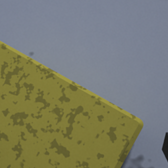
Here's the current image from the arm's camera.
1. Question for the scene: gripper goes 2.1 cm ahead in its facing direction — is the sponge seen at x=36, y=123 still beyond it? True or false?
false
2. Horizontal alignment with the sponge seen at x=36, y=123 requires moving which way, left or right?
left
